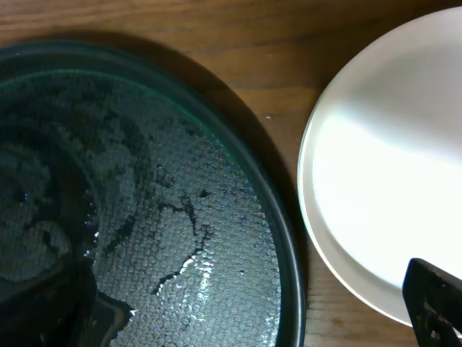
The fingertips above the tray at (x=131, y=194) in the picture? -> no
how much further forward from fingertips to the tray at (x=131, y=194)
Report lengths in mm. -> 132 millimeters
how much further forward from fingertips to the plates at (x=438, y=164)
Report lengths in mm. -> 114 millimeters
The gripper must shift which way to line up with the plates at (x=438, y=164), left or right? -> right
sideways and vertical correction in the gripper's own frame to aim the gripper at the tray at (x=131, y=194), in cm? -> left: 8.4 centimeters, then down: 4.0 centimeters
